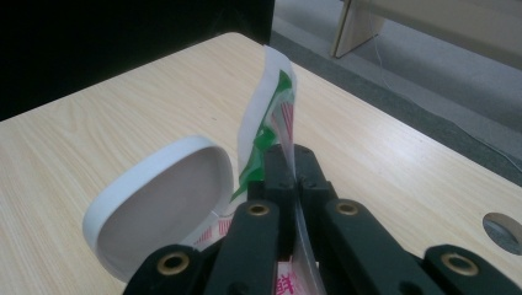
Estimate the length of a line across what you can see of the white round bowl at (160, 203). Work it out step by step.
Real size ~ 7.2 cm
Opposite edges: (93, 250), (228, 160)
Size in the image = sqrt((228 - 93)**2 + (250 - 160)**2) = 162 px
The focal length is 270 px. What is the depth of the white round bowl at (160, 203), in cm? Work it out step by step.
Depth = focal length * real size / size in the image = 270 * 7.2 / 162 = 12.0 cm
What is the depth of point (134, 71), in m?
0.45
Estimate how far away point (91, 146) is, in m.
0.34
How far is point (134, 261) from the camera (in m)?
0.13
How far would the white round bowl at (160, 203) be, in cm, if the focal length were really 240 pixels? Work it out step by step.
Depth = focal length * real size / size in the image = 240 * 7.2 / 162 = 10.7 cm
